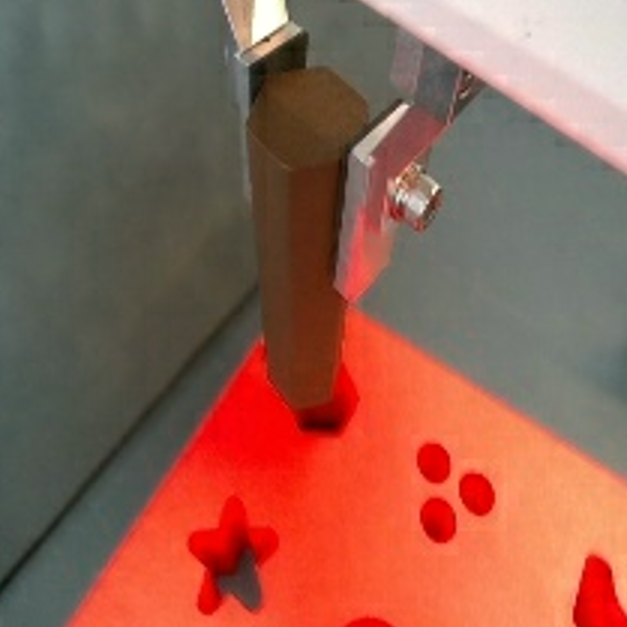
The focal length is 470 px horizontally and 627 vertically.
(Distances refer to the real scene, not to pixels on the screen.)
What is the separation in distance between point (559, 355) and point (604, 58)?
0.886 ft

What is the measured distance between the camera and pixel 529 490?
0.209 meters

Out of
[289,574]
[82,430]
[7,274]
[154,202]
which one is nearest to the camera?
[289,574]

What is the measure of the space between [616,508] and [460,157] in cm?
24.8

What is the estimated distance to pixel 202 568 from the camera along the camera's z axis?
0.634 ft

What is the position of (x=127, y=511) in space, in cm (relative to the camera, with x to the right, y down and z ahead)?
(-10.4, 8.3, 25.5)

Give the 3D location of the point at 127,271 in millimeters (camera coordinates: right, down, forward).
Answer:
(-111, -19, 273)

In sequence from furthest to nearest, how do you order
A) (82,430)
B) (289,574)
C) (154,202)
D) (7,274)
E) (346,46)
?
(346,46)
(154,202)
(82,430)
(7,274)
(289,574)

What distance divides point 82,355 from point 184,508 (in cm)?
10.2

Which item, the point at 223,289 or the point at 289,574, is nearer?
the point at 289,574

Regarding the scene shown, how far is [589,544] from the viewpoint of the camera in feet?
0.651

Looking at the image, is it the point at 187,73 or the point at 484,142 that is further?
the point at 484,142

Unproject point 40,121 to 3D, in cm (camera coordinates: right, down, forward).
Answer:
(-15.1, -8.0, 24.8)

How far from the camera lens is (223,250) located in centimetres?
31.0

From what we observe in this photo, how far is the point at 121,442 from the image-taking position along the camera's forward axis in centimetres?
27.5

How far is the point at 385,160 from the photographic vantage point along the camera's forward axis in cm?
11.3

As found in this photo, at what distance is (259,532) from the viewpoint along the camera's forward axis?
0.665 feet

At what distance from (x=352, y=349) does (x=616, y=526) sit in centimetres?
12.6

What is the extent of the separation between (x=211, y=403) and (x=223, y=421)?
0.212 feet

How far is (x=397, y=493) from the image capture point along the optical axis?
0.684 feet

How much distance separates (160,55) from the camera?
28.8 centimetres

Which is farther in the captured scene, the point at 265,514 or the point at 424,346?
the point at 424,346

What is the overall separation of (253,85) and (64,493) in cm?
21.2
